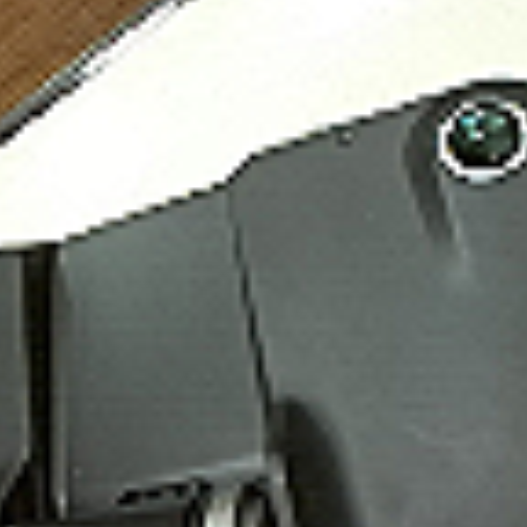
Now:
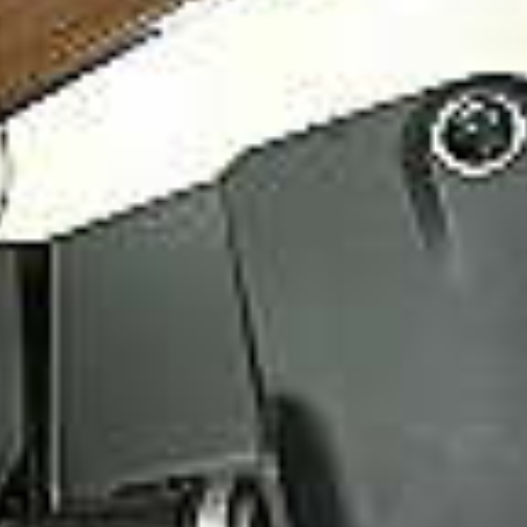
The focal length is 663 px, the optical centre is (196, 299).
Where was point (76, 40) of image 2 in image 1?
[17, 90]
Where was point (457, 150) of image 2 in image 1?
moved
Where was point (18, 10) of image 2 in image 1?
out of view
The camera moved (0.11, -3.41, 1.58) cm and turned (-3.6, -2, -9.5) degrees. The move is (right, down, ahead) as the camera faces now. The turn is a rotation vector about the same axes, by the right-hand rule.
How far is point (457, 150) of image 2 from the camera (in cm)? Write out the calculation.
Same point in image 1: it moved, so can't triangulate
Depth by eye ≈ 42.6 cm
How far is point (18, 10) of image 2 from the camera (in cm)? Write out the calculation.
Same point in image 1: out of view, so can't triangulate
Depth by eye ≈ 94.6 cm
